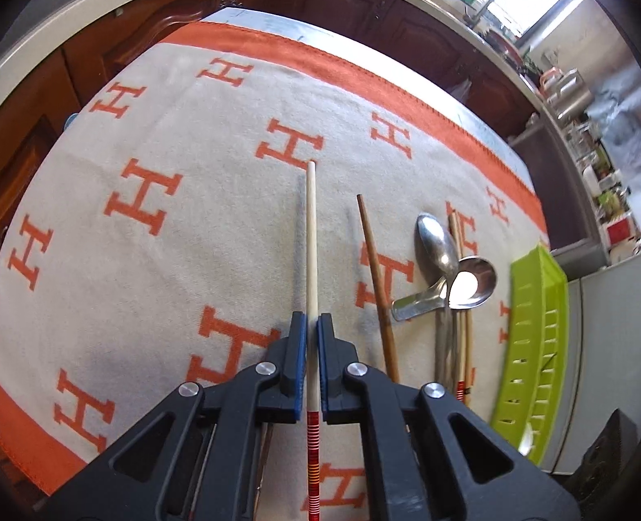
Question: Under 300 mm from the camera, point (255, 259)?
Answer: yes

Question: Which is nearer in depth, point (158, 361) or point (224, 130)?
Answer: point (158, 361)

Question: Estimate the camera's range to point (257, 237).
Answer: ~146 mm

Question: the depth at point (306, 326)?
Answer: ~124 mm

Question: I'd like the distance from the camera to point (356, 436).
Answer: ~131 mm

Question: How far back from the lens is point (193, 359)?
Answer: ~115 mm

